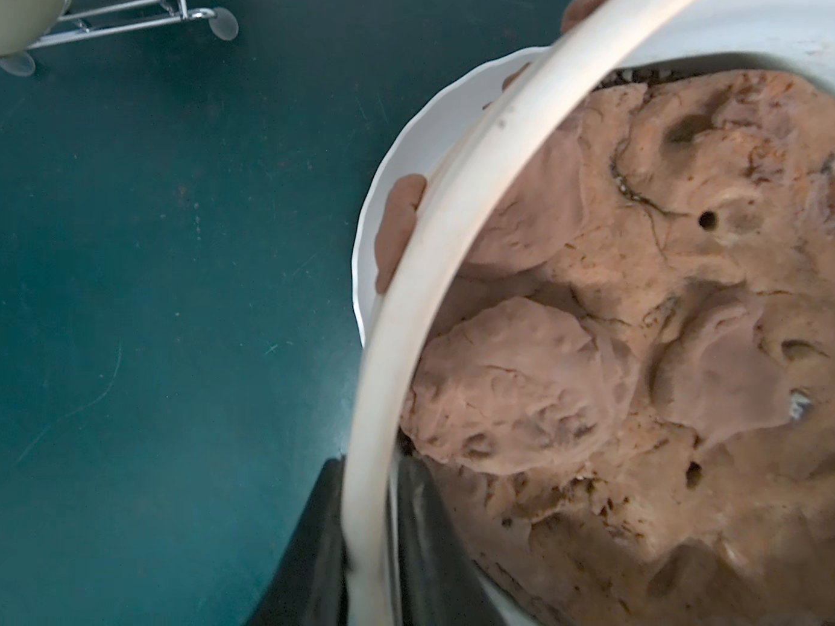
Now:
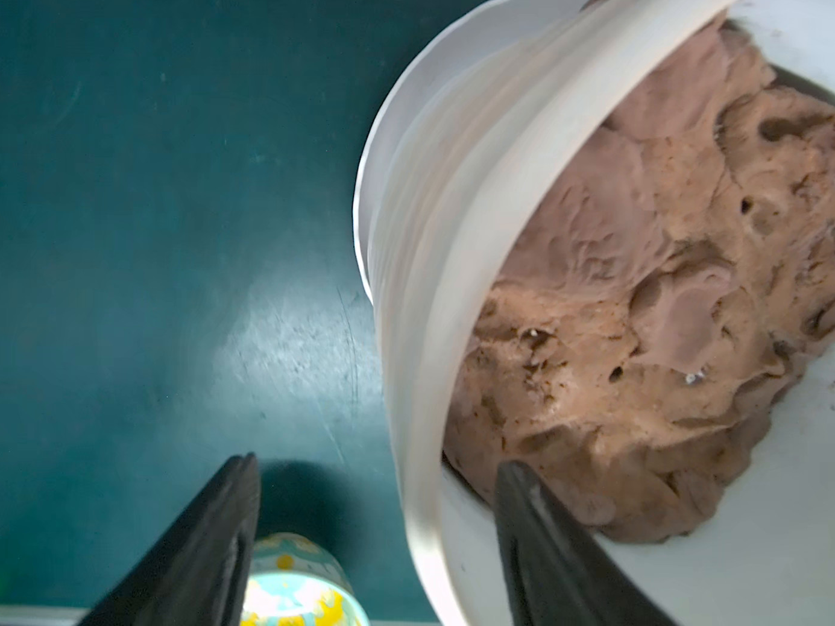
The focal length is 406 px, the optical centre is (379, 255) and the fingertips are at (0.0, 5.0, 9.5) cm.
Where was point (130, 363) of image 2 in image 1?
[228, 567]
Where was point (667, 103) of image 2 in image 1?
[538, 223]
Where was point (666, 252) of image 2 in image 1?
[641, 348]
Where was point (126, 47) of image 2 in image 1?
[143, 304]
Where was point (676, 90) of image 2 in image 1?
[540, 206]
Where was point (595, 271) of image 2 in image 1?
[575, 427]
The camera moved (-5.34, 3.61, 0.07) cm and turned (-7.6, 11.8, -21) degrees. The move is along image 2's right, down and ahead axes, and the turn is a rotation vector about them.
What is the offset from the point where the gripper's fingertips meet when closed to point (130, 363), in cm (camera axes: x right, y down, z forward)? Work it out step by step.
Match in image 1: (228, 567)
Lens distortion: small
Corrected for the turn = (228, 567) rotated by (7.6, -11.8, 21) degrees = (41, 432)
Disparity in x = 41 - 130 = -89 px
Pixels from centre = 41 - 379 = -338 px
Depth = (focal length * move right - pixels from centre * move ahead) / disparity = (406 * (-5.34) - (-338) * 0.07) / (-89) = (-2168.04 - (-23.66)) / (-89) = -2144.38 / (-89) = 24.1 cm
Right of the camera ~ -14.8 cm
Down from the camera ~ 6.1 cm
From the fingertips = (right, down, depth) - fingertips = (-14.8, 6.1, 24.1) - (0.0, 5.0, 9.5) = (-14.8, 1.1, 14.6) cm
Between the fingers? no
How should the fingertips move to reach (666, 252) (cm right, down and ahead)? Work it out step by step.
Match in image 1: (641, 348)
Lens distortion: small
Corrected for the turn = (641, 348) rotated by (7.6, -11.8, 21) degrees = (497, 350)
Disparity in x = 497 - 666 = -169 px
Pixels from centre = 497 - 379 = 118 px
Depth = (focal length * move right - pixels from centre * move ahead) / disparity = (406 * (-5.34) - 118 * 0.07) / (-169) = (-2168.04 - 8.26) / (-169) = -2176.3 / (-169) = 12.9 cm
Right of the camera = (x - centre x) * depth / focal length = (666 - 379) * 12.9 / 406 = 9.1 cm
Down from the camera = (y - centre y) * depth / focal length = (252 - 255) * 12.9 / 406 = -0.1 cm
From the fingertips = (right, down, depth) - fingertips = (9.1, -0.1, 12.9) - (0.0, 5.0, 9.5) = (9.1, -5.1, 3.4) cm
Between the fingers? no
